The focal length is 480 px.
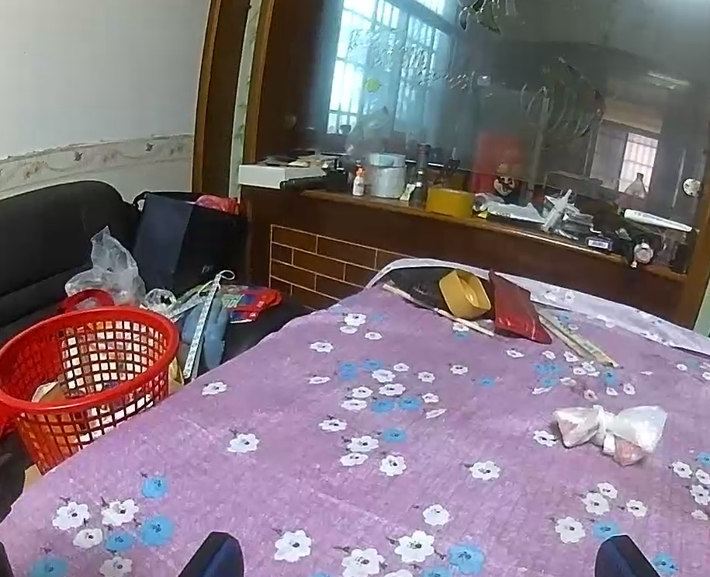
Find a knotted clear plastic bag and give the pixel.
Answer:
[611, 429]

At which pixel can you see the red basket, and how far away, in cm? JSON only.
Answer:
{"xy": [82, 373], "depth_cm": 49.9}

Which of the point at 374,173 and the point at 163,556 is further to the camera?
the point at 374,173

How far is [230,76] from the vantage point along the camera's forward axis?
1.513 meters

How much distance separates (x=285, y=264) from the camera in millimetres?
1386

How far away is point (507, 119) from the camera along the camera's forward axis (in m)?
1.116

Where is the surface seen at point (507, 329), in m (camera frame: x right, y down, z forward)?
(0.198, 0.050, 0.598)

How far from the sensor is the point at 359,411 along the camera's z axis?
16.15 inches

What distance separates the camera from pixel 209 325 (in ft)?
3.671

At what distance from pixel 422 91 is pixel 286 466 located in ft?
3.785

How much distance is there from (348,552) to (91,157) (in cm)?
160.0

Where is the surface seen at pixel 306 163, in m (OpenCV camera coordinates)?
(-0.143, -0.360, 1.328)

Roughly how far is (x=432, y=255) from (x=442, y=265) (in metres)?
0.313

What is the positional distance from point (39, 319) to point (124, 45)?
984 millimetres

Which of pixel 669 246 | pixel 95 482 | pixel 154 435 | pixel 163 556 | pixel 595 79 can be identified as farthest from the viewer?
pixel 595 79

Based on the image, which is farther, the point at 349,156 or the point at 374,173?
the point at 349,156

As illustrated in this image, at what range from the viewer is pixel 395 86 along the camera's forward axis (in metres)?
1.284

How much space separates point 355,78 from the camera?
1367mm

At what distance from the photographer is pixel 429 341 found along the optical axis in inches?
22.40
